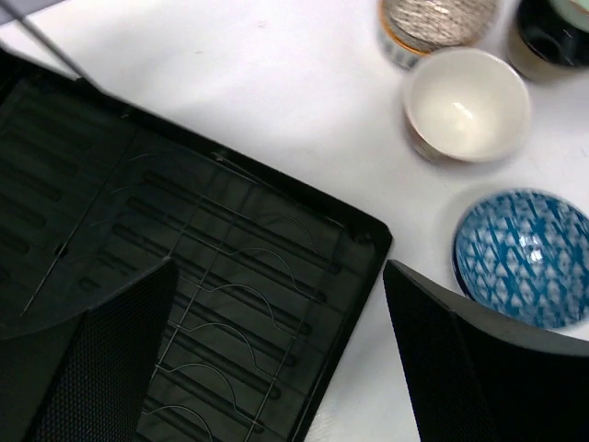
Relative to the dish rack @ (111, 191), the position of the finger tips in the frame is lower.
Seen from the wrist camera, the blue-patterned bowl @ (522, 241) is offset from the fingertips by 22.0 centimeters to the right.
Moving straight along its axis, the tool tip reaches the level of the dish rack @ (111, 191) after 17.1 centimeters.
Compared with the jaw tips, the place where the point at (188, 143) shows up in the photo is higher.
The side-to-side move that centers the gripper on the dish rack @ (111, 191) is 17.9 centimeters to the left.
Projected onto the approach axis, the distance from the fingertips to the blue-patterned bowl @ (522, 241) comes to 12.2 centimeters.
